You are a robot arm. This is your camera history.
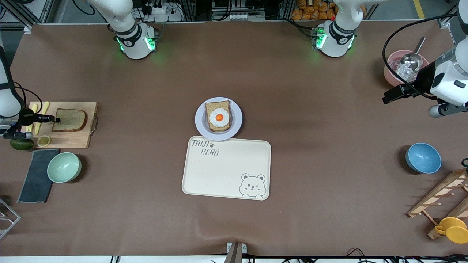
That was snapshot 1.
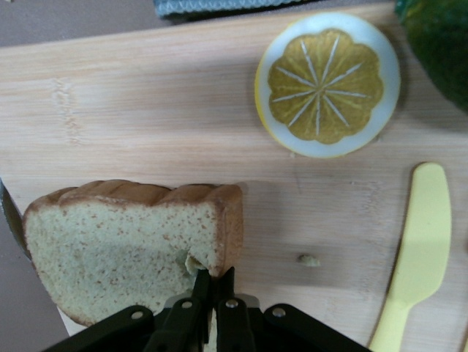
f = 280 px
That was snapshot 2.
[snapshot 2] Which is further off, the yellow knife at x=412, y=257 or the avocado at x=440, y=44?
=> yellow knife
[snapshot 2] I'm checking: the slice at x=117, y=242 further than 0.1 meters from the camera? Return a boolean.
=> true
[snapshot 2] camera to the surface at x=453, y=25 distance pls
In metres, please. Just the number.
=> 0.067
